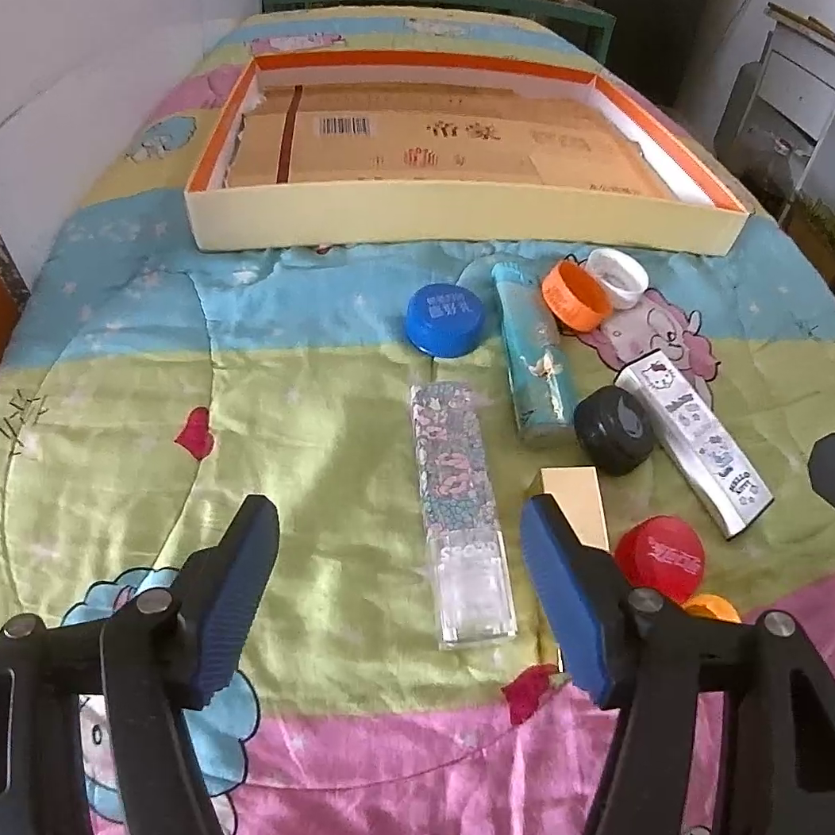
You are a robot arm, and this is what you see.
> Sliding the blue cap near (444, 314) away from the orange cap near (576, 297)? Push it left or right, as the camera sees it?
left
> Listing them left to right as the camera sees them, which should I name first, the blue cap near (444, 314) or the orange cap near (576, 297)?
the blue cap
